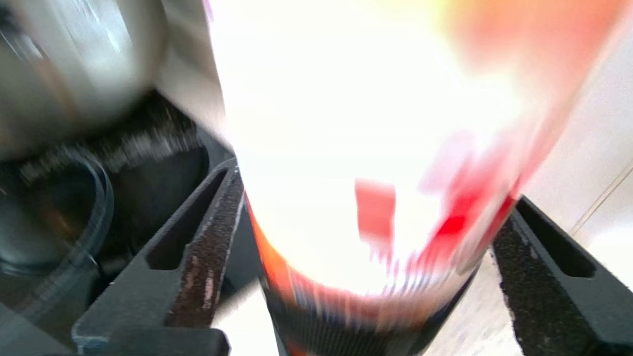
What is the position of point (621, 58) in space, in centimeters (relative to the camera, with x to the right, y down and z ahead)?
(13.5, -5.3, 14.9)

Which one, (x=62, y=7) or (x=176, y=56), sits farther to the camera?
(x=176, y=56)

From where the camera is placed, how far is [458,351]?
16.9 cm

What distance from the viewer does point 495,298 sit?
18.8cm

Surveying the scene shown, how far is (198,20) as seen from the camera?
1.149ft

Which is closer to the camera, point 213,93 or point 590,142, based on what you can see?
point 590,142

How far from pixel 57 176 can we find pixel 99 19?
0.361 feet

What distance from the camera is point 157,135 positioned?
0.906 feet

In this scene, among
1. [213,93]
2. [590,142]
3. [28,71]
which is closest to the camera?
[590,142]

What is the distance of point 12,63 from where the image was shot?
0.707 ft

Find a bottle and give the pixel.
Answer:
(358, 203)

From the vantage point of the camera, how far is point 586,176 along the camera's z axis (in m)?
0.181

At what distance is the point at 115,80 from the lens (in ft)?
0.863

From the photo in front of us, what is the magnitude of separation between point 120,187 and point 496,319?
0.248m

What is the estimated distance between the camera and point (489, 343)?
0.171 meters

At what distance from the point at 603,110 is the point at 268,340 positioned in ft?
0.646

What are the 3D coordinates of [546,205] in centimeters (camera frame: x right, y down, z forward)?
(13.6, 1.6, 20.0)

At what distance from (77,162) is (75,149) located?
0.015 meters
